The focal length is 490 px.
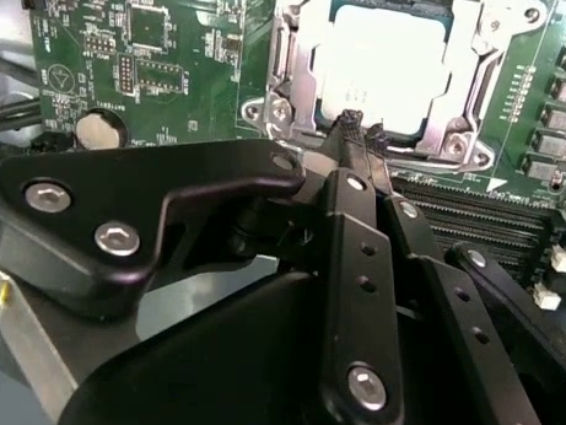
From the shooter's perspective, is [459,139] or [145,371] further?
[459,139]

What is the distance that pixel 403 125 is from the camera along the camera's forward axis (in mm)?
181

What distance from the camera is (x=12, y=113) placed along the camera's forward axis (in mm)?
235

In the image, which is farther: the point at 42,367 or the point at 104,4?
the point at 104,4

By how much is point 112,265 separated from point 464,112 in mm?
148

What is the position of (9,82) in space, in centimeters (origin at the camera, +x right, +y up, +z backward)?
(-13.1, 6.2, -23.7)

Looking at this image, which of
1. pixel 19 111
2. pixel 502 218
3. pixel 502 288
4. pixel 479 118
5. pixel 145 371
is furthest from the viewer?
pixel 19 111

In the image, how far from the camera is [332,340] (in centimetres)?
6.7

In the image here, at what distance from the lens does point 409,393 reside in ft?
0.245

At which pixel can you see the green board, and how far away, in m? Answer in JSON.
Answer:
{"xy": [157, 28], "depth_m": 0.190}

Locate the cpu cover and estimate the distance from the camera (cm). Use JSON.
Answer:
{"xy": [294, 53], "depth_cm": 17.7}

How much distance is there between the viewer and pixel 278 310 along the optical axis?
0.080m

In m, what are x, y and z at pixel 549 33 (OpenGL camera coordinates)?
(0.093, 0.062, -0.160)

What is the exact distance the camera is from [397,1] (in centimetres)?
16.3

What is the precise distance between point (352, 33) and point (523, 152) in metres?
0.082

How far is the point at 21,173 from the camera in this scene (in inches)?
3.00

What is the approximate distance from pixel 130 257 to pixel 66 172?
0.067 ft

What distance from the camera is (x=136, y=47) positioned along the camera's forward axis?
7.71 inches

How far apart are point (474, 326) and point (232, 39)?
0.142 meters
